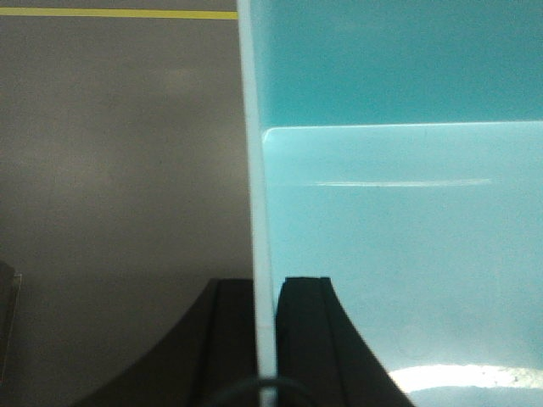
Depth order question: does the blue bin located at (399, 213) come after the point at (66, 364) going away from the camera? No
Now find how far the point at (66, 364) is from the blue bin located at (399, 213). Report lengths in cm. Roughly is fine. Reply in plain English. Measured point to point, the blue bin located at (399, 213) and the point at (66, 364) are 119 centimeters apart.
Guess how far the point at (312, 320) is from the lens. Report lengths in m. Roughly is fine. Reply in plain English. The distance between the lens and the point at (312, 320) is 0.09 meters.
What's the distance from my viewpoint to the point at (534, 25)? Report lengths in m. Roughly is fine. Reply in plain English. Relative to the camera, the point at (534, 25) sits at a depth of 0.19 meters.
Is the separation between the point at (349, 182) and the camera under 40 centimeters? Yes
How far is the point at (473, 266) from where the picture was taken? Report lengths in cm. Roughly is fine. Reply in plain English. Measured from the camera, the point at (473, 266) is 20 centimeters away.
